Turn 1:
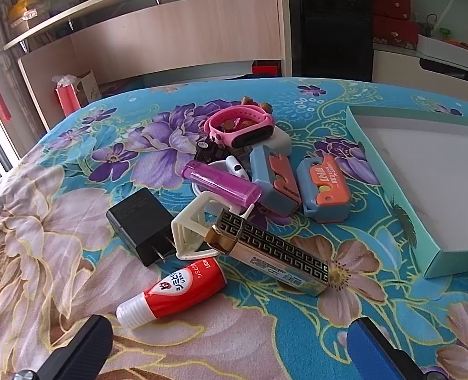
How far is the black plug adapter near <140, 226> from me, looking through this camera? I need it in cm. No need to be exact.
20 centimeters
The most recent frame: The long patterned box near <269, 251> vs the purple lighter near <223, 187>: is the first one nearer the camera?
yes
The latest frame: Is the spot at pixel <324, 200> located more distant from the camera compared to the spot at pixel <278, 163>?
no
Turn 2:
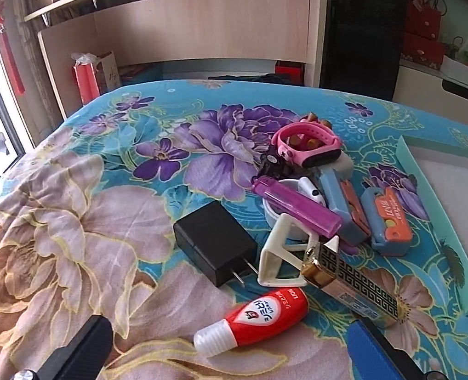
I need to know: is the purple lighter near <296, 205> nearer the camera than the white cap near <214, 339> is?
no
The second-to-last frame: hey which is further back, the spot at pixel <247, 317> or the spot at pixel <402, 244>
the spot at pixel <402, 244>
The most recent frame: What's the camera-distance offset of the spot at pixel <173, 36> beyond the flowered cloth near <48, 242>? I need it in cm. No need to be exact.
116 centimeters
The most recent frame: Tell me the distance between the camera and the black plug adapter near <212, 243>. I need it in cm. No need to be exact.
19 centimeters
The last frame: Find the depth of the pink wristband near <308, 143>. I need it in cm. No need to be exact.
28 centimeters
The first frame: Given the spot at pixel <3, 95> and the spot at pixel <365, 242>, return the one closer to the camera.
the spot at pixel <365, 242>
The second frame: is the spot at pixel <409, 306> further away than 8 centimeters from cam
yes
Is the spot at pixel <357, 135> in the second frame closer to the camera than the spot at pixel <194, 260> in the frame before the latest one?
no
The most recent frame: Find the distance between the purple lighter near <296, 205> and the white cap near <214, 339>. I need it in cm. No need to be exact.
12 centimeters
